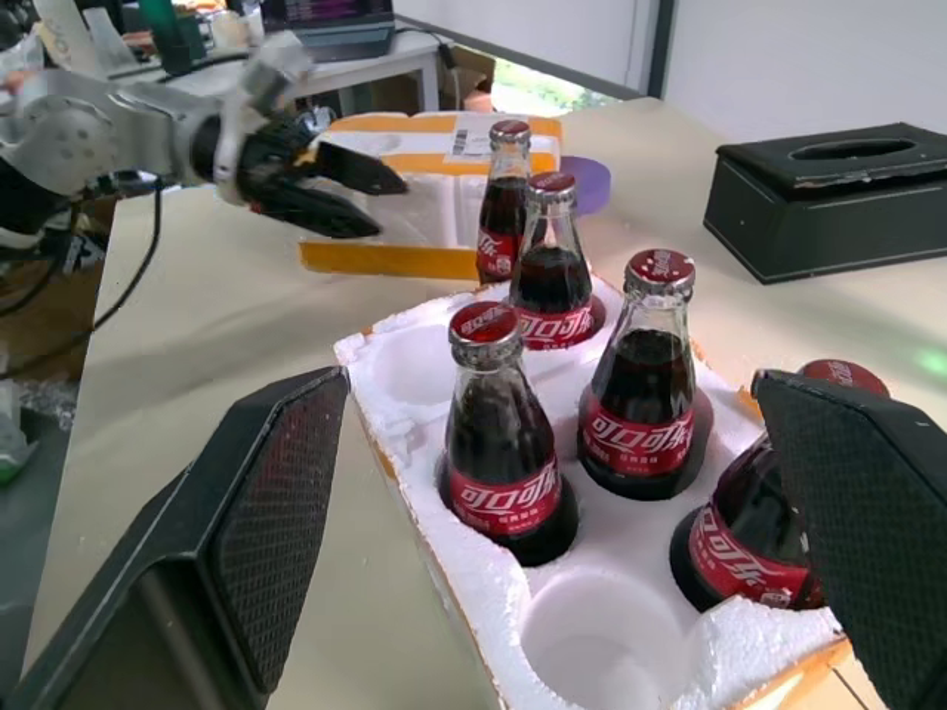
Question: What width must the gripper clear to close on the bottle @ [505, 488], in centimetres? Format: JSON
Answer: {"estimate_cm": 4.6}

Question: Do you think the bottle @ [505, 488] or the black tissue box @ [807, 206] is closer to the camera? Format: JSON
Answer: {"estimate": "bottle"}

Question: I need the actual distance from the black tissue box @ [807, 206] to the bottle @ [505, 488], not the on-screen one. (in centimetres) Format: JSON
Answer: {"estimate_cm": 40.3}

